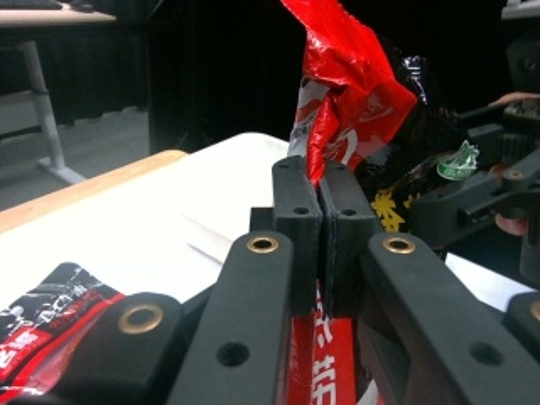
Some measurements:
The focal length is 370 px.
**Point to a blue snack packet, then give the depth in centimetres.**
Not in frame.

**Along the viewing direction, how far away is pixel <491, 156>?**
20.0 centimetres.

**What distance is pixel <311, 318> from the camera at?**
9.1 centimetres.

